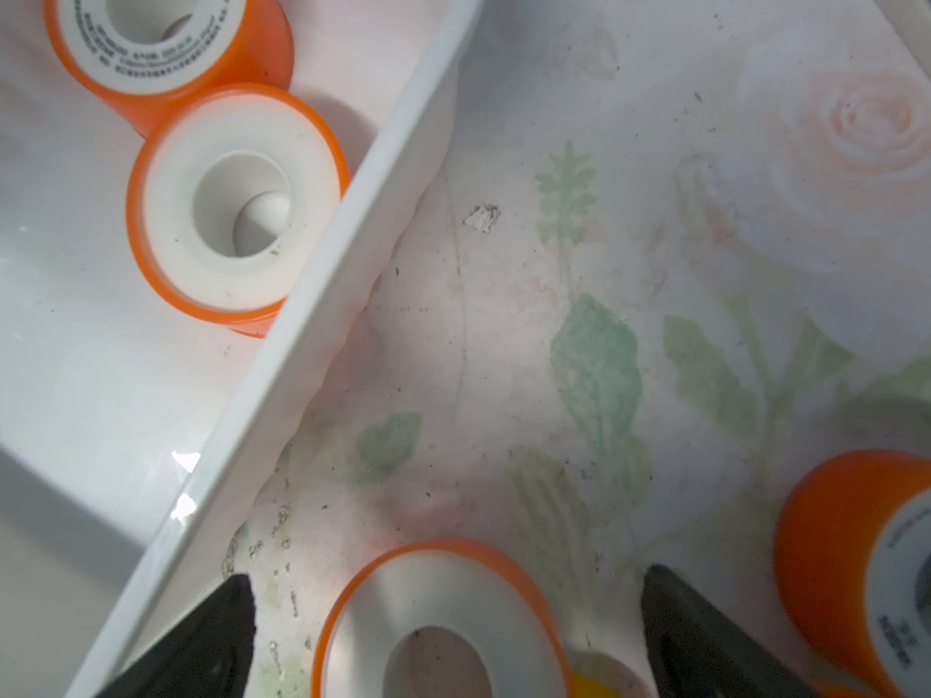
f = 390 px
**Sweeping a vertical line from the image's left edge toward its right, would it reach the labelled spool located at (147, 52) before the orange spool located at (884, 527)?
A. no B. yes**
B.

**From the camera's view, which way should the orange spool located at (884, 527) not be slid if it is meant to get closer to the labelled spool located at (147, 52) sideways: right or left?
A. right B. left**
A.

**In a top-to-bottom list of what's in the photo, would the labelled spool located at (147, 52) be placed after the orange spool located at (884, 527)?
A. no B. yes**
A.

